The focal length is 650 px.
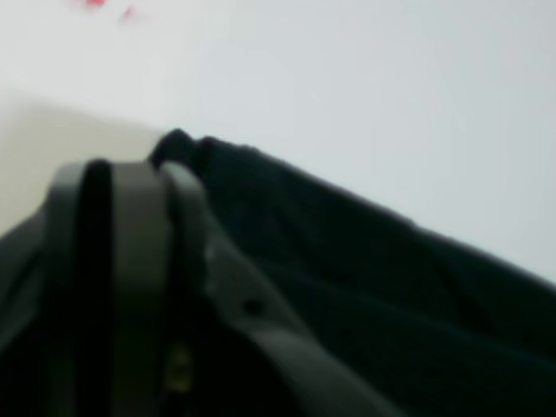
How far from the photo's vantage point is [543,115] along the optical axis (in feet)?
0.691

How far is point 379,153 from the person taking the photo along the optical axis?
20.0 centimetres

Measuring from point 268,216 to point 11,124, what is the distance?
0.266 feet

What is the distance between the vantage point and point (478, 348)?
177 mm

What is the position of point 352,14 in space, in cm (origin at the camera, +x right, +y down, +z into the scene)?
(2.0, -5.8, 20.8)

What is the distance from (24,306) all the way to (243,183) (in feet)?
0.356

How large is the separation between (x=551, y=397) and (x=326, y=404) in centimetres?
12.4

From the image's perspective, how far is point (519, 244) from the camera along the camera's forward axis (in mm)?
200

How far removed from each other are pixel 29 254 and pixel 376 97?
5.27 inches

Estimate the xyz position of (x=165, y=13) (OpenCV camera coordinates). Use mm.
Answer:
(-35, -60, 199)

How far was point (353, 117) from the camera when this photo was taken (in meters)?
0.201

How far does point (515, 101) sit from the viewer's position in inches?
8.28

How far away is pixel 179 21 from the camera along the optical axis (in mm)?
199

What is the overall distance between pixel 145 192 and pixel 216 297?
0.071 ft

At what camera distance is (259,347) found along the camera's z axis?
0.082m

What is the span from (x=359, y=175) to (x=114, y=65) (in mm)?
79

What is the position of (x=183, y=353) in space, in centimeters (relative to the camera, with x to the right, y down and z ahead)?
(-1.5, 2.3, 10.1)

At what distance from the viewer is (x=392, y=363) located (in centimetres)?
17.2
